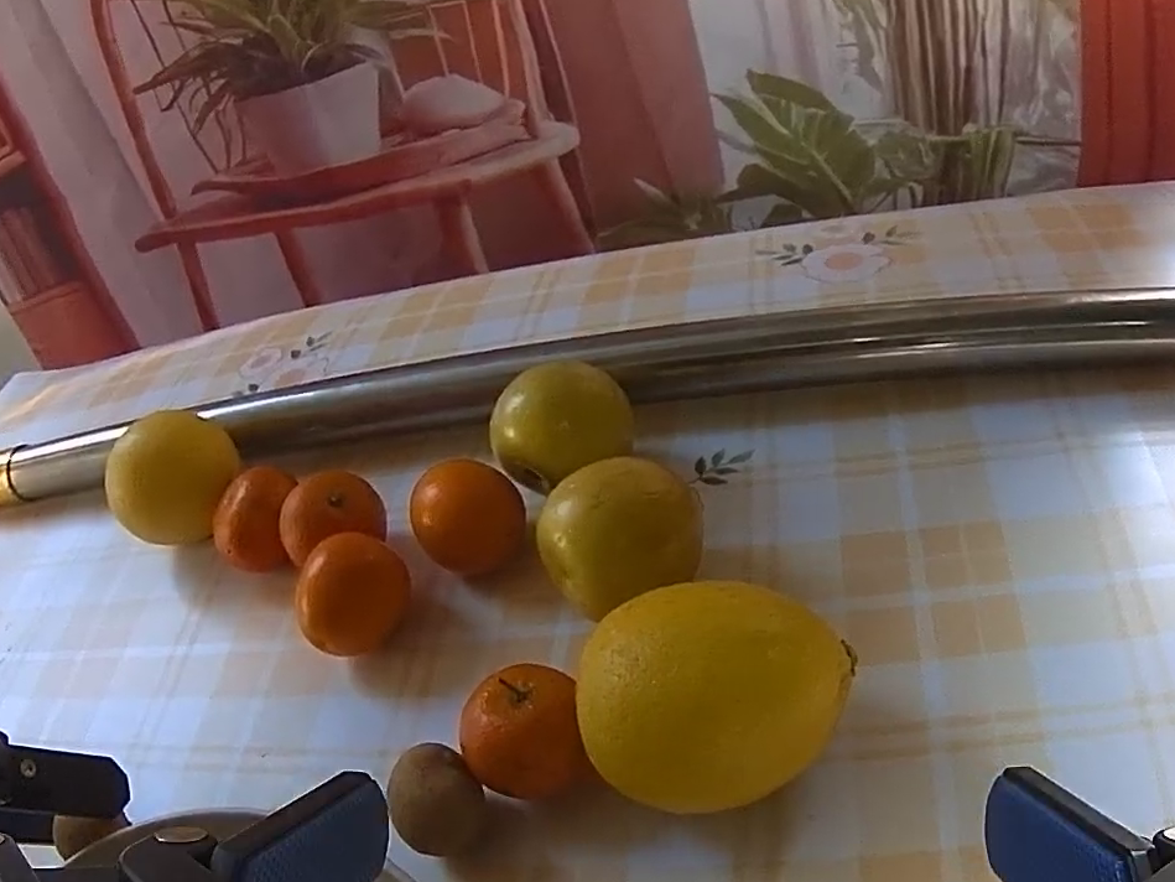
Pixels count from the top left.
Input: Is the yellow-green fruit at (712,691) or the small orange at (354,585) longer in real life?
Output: The yellow-green fruit.
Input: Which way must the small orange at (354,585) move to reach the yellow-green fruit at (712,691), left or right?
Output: Right.
